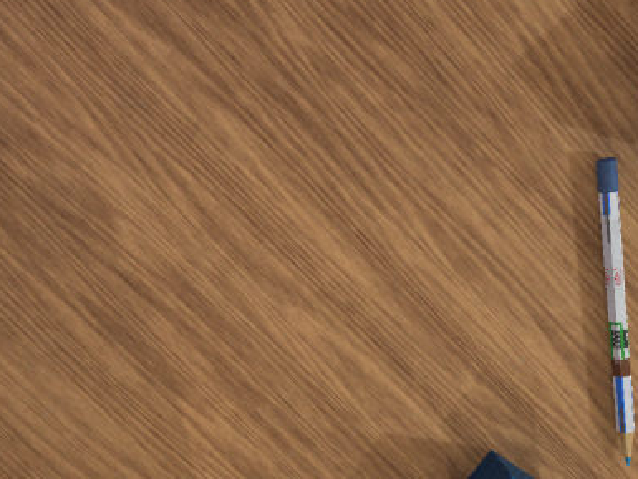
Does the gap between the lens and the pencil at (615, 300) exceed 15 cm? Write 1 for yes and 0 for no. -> 1
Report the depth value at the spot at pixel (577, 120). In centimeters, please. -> The range from the camera to the spot at pixel (577, 120) is 35.2 cm.
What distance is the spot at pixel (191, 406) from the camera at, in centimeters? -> The estimated depth of the spot at pixel (191, 406) from the camera is 35.1 cm.
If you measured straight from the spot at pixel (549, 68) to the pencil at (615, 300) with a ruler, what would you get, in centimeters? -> The estimated distance from the pencil at (615, 300) to the spot at pixel (549, 68) is 10.3 cm.
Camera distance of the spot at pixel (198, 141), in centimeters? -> In camera coordinates, the spot at pixel (198, 141) has a depth of 33.7 cm.
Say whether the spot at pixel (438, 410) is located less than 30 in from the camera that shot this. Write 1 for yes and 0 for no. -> 1
